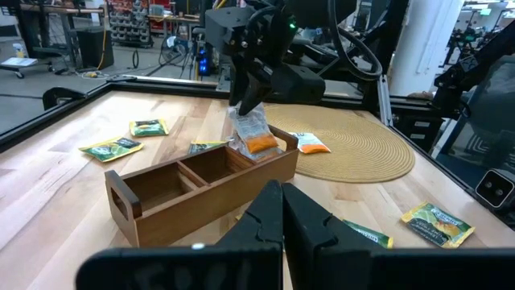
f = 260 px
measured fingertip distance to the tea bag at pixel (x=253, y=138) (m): 0.265
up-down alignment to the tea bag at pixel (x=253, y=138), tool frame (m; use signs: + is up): -0.058
